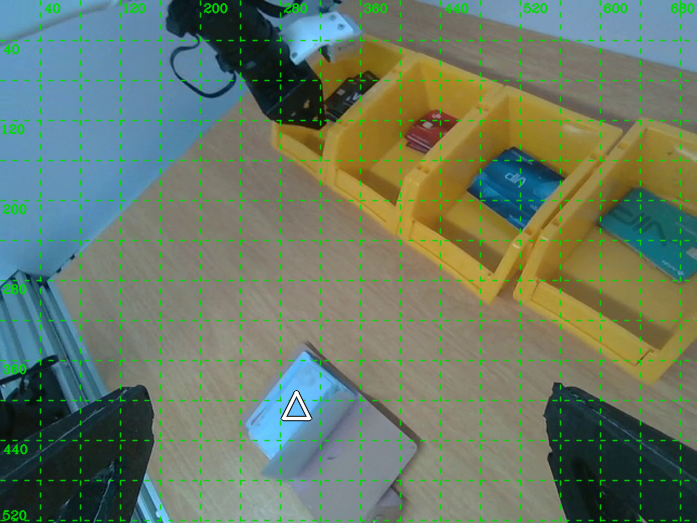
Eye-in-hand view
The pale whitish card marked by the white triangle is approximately 9 cm in width.
